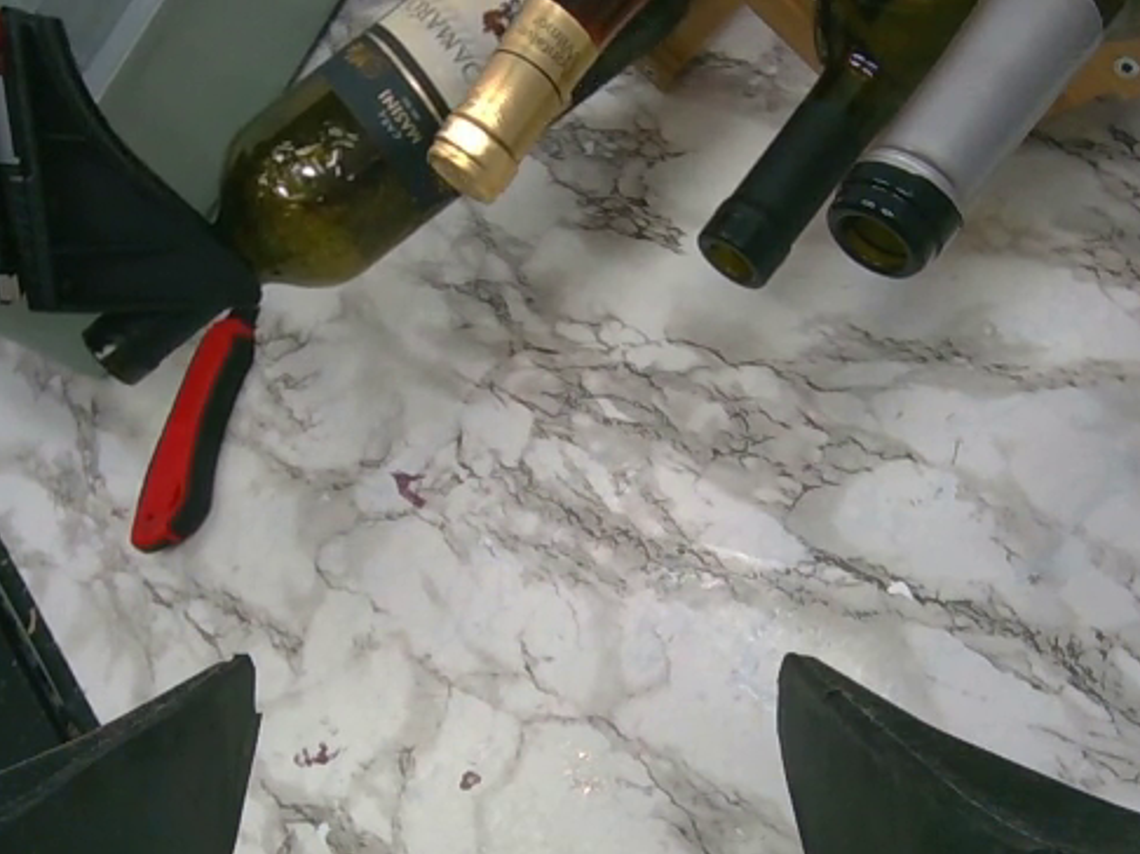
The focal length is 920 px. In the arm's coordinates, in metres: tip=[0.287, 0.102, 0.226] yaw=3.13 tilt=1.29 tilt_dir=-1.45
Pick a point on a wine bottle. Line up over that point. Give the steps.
Wine bottle: at (559, 31)
Where the gripper would land: (774, 820)
Gap right in the picture ≈ -0.017 m
Gap up in the picture ≈ 0.235 m
Picture right, in the arm's axes = (cos(yaw), sin(yaw)) = (cos(3.13), sin(3.13)) = (-1.000, 0.012)
Picture up, in the arm's axes = (-sin(yaw), cos(yaw)) = (-0.012, -1.000)
Move = gap right × picture right + gap up × picture up = -0.017 × (-1.000, 0.012) + 0.235 × (-0.012, -1.000) = (0.014, -0.235) m
New position = tip + move = (0.287, 0.102) + (0.014, -0.235) = (0.301, -0.133) m
Length of the move = √(0.014² + (-0.235)²) = 0.235 m
Lined up before the move (within 0.02 m)? 0.235 ≥ 0.02, so no
